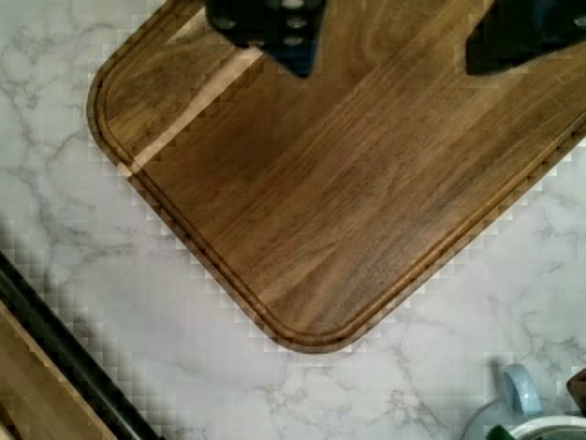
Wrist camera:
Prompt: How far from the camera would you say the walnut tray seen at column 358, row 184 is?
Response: 450 mm

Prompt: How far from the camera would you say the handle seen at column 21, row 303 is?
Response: 387 mm

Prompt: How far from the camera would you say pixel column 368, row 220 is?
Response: 448 mm

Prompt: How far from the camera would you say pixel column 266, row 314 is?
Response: 450 mm

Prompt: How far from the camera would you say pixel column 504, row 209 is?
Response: 445 mm

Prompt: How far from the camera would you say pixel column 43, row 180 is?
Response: 488 mm

